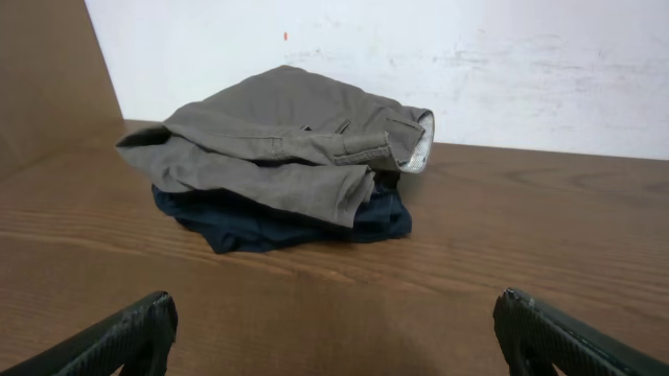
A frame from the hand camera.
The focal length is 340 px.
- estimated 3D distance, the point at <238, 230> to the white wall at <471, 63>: 17.0 inches
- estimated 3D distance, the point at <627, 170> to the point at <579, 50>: 8.0 inches
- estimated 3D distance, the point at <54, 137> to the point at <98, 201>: 8.4 inches
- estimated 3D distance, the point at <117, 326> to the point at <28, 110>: 24.2 inches
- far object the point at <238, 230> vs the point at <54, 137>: the point at <54, 137>
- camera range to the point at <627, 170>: 20.6 inches
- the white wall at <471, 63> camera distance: 20.7 inches
